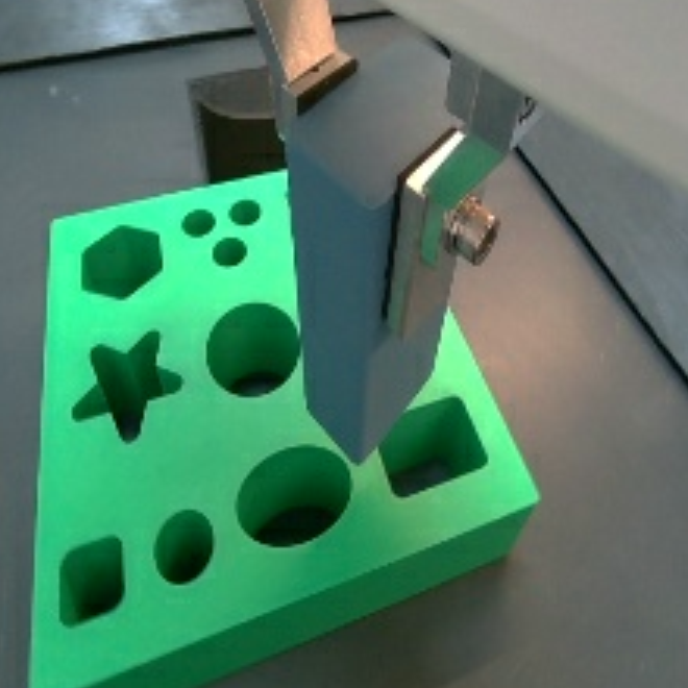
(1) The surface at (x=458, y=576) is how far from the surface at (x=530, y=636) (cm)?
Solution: 4.2 centimetres
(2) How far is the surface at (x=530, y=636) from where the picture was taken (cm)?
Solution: 25.5 centimetres
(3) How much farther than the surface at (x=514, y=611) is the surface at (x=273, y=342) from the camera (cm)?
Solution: 5.0 centimetres
